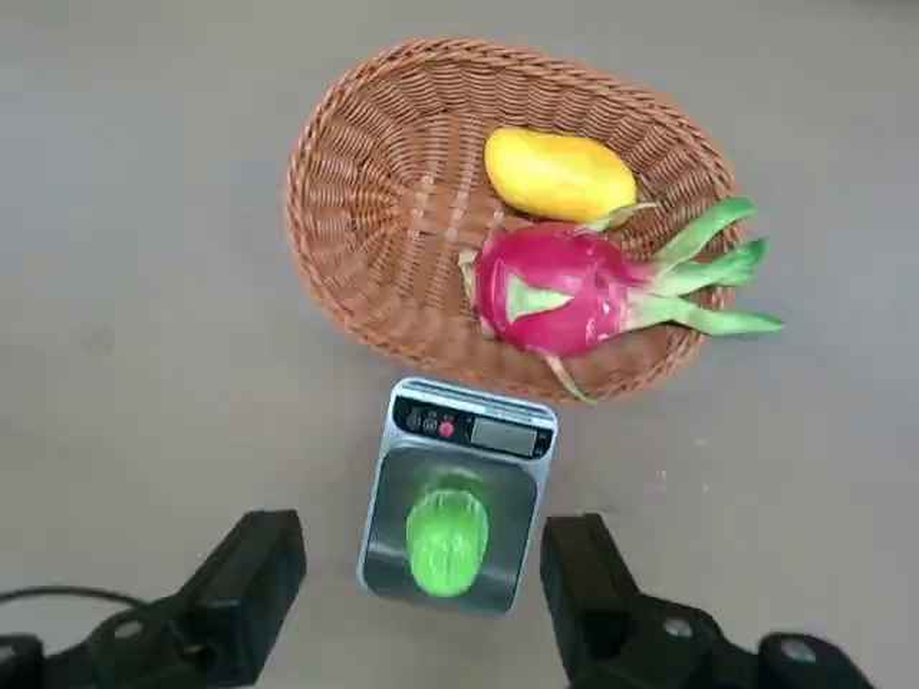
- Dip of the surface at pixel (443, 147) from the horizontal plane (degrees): 5
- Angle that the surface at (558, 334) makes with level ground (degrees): 40
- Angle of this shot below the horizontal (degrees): 83
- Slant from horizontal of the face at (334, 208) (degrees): 65
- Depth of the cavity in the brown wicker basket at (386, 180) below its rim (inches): 2
